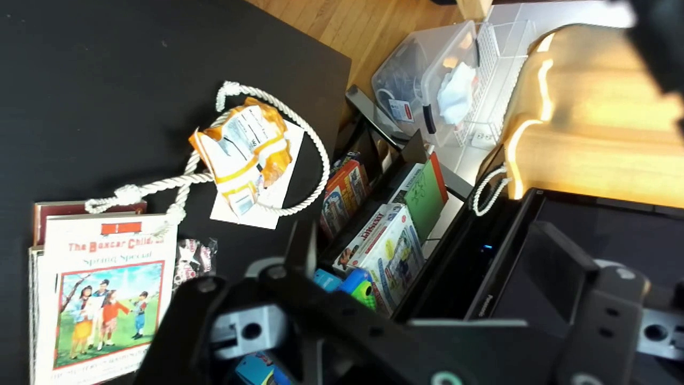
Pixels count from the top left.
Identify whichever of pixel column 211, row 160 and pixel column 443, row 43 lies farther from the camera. pixel column 443, row 43
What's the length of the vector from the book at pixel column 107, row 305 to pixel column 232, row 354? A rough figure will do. approximately 40 cm
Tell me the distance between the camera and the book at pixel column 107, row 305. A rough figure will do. approximately 43 cm
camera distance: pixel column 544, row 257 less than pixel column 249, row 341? no
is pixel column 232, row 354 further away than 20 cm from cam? no
